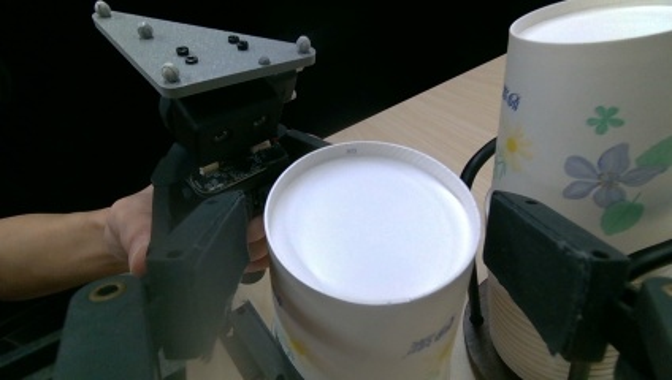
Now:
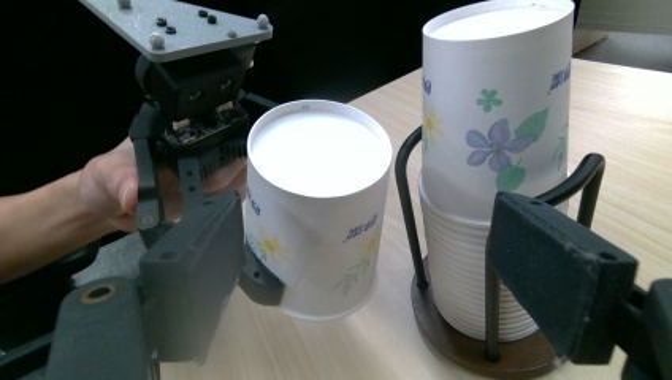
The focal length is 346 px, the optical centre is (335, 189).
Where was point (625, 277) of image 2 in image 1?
on the gripper
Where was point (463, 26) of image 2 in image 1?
[564, 25]
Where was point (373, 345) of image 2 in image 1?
out of view
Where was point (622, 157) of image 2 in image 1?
out of view
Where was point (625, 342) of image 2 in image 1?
on the gripper
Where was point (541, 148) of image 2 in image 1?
[669, 180]
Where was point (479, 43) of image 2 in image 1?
[598, 47]
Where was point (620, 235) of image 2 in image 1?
out of view
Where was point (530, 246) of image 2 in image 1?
on the gripper
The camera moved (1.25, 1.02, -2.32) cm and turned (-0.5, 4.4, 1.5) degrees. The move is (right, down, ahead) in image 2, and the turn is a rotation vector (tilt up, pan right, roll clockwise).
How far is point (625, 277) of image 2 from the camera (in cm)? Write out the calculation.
Same point in image 1: it moves with the camera, so can't triangulate
Depth by eye ~ 6.1 cm
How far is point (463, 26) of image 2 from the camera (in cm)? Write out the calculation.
Same point in image 1: (564, 25)
Lens distortion: small
Without the rotation = (564, 25) rotated by (0.5, -4.4, -1.5) degrees = (524, 23)
Parallax in x = 524 - 463 = 61 px
Pixels from centre = 524 - 335 = 189 px
Depth = (focal length * move right - pixels from centre * move ahead) / parallax = (346 * 1.25 - 189 * (-2.32)) / 61 = (432.5 - (-438.48)) / 61 = 870.98 / 61 = 14.3 cm
